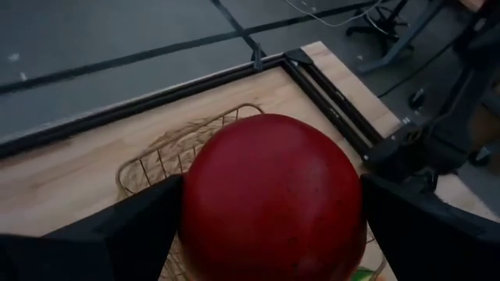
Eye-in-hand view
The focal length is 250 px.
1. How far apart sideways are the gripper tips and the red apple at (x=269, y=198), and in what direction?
Best guess: 5 millimetres left.
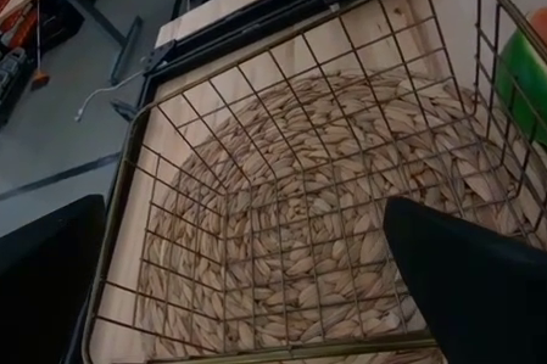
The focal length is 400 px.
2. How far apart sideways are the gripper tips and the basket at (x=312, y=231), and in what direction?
Best guess: 72 millimetres right.
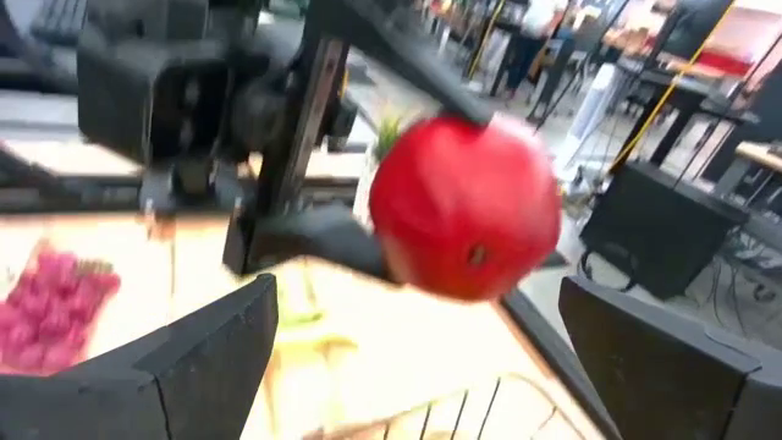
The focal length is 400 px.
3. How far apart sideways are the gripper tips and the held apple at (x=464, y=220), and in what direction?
Best guess: 17 millimetres right.
